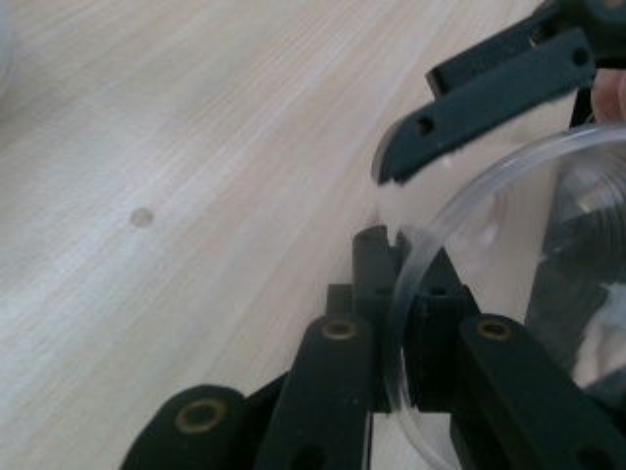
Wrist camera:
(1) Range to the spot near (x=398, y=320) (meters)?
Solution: 0.079 metres.
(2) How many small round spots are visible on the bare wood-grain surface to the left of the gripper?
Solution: One spot
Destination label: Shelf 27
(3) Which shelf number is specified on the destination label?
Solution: The destination label specifies shelf 27.
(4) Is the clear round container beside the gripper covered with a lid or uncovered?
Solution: The container is uncovered.
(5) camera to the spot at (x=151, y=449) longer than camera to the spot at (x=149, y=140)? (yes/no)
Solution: No.
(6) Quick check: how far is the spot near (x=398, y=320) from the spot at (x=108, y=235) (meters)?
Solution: 0.091 metres.
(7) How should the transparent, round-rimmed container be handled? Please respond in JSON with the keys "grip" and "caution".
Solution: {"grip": "Hold the rim or side wall gently", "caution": "Avoid squeezing hard enough to deform or crack the container"}
